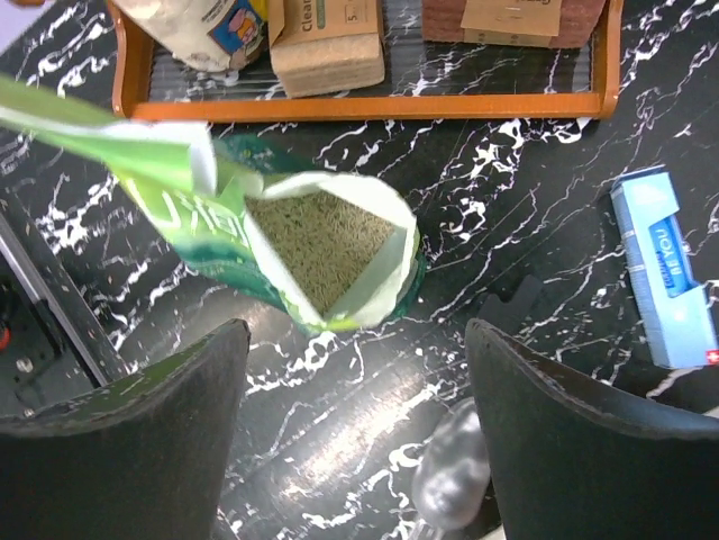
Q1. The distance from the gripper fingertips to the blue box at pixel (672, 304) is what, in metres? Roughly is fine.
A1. Approximately 0.33 metres.

